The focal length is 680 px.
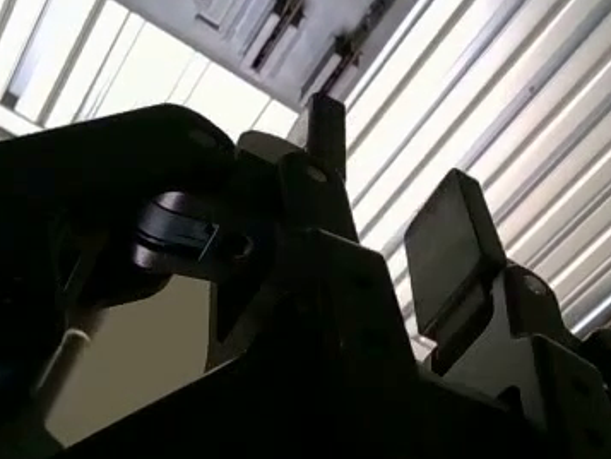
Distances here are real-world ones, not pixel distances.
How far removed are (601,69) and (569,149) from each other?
1.95 inches

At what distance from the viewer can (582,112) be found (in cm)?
36.2

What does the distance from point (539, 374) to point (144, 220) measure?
5.8 cm

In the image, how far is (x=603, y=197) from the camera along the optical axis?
1.290ft

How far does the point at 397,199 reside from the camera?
0.405 meters

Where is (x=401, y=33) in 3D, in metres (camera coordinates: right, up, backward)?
(0.051, 0.104, -0.352)

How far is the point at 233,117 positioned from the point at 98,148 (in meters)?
0.294

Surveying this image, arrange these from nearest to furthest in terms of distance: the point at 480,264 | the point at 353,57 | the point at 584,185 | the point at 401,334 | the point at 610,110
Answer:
the point at 401,334
the point at 480,264
the point at 353,57
the point at 610,110
the point at 584,185

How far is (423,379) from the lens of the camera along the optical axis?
85 mm

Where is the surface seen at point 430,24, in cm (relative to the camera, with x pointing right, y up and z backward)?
(6.5, 10.7, -34.4)

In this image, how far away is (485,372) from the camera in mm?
106

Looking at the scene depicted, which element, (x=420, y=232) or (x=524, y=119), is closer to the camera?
(x=420, y=232)

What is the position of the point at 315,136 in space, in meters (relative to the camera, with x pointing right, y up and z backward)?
(0.002, 0.018, -0.132)

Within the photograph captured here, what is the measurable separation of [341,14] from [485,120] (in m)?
0.101

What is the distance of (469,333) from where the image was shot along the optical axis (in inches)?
4.75

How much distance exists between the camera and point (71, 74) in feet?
1.246

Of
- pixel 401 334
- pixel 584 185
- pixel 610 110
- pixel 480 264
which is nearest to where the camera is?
pixel 401 334

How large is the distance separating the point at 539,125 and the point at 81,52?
0.842 ft

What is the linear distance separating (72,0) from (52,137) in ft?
0.974

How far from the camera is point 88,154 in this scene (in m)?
0.094

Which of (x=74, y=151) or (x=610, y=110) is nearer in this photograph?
(x=74, y=151)

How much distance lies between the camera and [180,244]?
0.100 metres

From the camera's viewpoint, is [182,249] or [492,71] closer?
[182,249]
